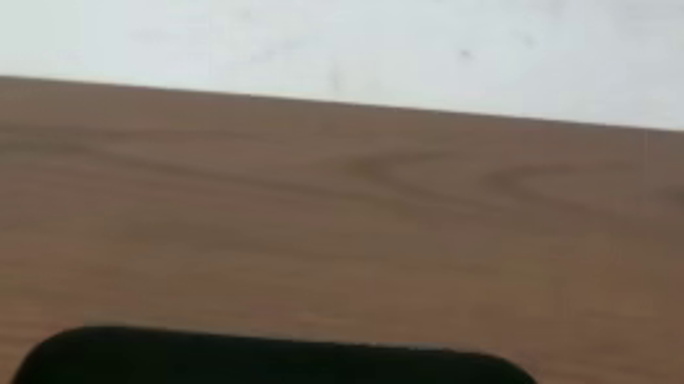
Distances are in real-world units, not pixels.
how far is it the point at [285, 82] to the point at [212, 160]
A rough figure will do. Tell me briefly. I get 11cm.
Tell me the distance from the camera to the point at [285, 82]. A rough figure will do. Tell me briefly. It's roughly 61cm from the lens.
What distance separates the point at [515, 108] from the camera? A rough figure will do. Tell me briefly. Depth: 61cm.
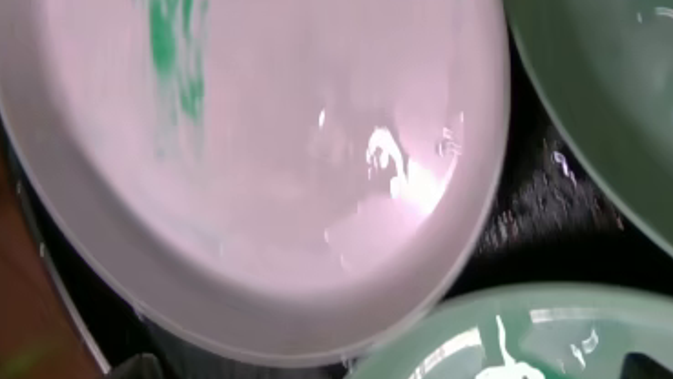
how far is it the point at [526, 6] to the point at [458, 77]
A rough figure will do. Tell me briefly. I get 3cm.
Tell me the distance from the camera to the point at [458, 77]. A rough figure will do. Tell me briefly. It's roughly 15cm from the lens.
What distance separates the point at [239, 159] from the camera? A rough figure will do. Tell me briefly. Depth: 19cm.
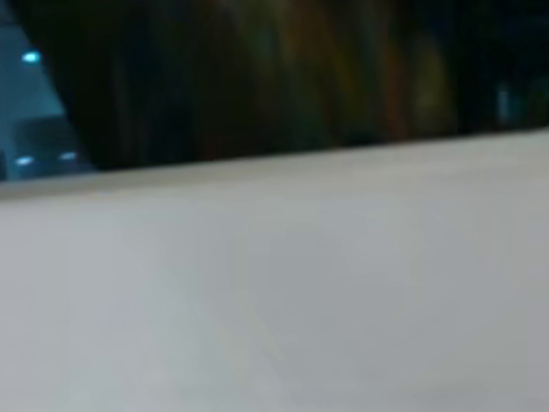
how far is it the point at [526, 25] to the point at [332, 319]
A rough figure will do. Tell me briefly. I get 33cm.
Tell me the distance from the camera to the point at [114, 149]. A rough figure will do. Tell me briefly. It's roughly 87cm from the lens.
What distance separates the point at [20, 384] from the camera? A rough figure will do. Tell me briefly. Depth: 82cm.
